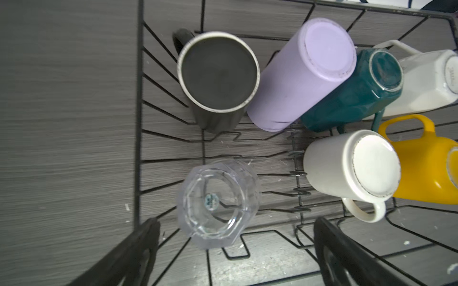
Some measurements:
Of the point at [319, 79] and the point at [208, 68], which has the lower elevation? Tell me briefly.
The point at [208, 68] is lower.
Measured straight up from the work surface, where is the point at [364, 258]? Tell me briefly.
Its height is 20.6 centimetres.
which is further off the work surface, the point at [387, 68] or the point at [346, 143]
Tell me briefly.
It's the point at [387, 68].
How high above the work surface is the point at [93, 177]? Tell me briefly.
Its height is 0.0 centimetres.
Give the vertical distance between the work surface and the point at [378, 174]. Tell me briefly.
Its height is 10.7 centimetres.
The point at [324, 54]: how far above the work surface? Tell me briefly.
Its height is 15.7 centimetres.
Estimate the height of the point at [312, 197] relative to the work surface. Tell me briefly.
Its height is 0.0 centimetres.
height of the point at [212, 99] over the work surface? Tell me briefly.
It's 12.2 centimetres up.
